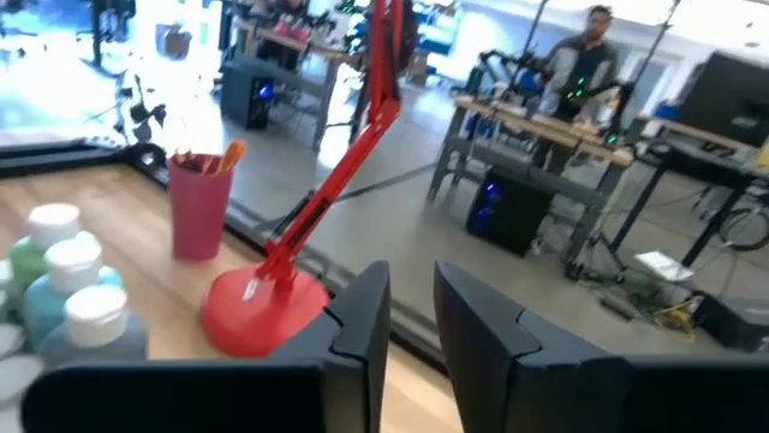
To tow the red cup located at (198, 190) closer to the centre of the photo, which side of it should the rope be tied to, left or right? right
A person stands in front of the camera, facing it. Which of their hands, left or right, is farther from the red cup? left
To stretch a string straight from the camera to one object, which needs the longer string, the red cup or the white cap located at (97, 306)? the red cup
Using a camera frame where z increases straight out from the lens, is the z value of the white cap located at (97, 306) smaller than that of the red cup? yes
